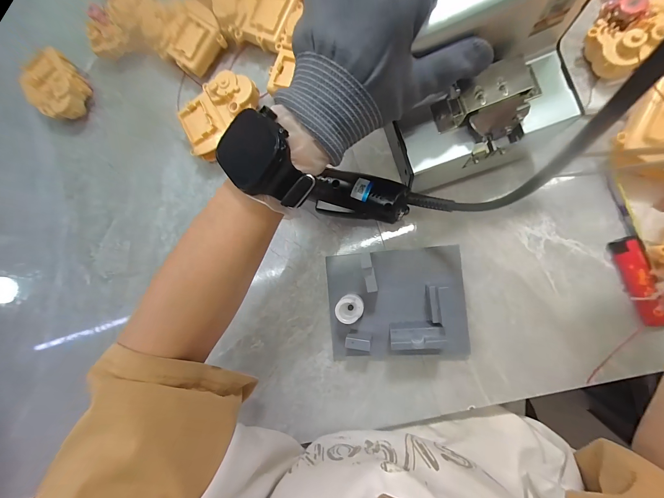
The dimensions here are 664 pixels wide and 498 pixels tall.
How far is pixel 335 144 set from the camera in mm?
174

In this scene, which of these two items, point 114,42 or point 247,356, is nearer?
point 247,356

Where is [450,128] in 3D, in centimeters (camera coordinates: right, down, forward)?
(9.3, -9.4, 22.0)

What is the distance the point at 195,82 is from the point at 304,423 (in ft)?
1.459

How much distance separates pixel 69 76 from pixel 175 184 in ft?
0.708

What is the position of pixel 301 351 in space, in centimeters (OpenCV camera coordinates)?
(-3.5, 11.6, 32.0)

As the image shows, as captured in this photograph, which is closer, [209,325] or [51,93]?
[209,325]

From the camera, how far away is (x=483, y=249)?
285mm

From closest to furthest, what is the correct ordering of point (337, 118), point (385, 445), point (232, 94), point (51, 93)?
point (337, 118) < point (385, 445) < point (232, 94) < point (51, 93)

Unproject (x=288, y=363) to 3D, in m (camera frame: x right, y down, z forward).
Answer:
(-0.050, 0.130, 0.321)

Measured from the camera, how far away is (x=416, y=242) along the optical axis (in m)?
0.295

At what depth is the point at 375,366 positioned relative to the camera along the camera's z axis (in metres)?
0.302

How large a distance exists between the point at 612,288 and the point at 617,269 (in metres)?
0.018

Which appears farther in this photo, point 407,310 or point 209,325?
point 407,310

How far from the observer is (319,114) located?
165mm

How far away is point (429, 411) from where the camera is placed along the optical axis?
0.293m

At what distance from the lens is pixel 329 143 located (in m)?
0.171

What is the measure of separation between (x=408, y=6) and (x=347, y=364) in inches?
11.82

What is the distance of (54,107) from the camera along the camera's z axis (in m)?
0.369

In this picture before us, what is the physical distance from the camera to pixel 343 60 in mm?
153

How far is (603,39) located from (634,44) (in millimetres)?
23

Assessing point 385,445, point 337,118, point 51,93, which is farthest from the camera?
point 51,93

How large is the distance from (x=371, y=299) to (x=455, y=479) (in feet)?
0.514
